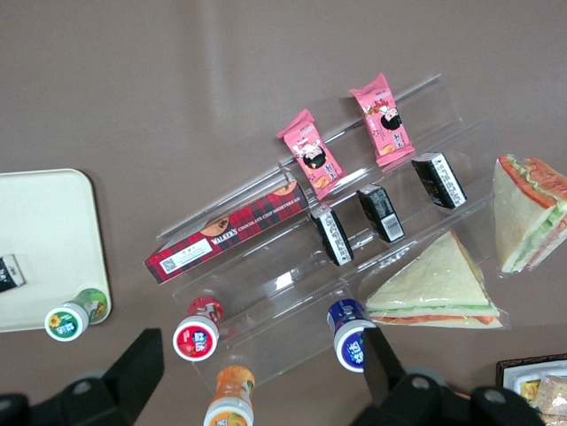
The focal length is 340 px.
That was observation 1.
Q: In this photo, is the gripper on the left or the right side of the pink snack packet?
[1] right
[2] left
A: [2]
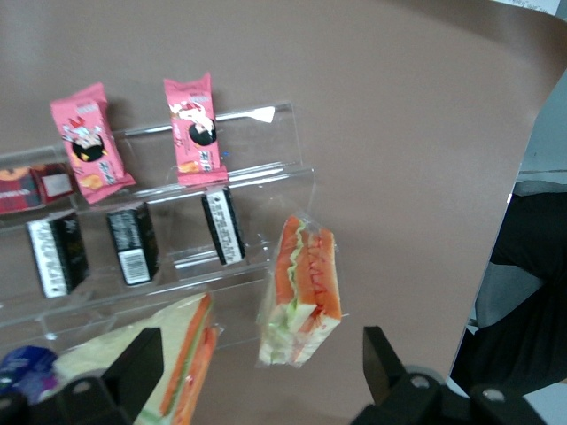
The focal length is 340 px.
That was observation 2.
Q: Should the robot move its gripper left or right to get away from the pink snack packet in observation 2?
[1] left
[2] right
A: [2]
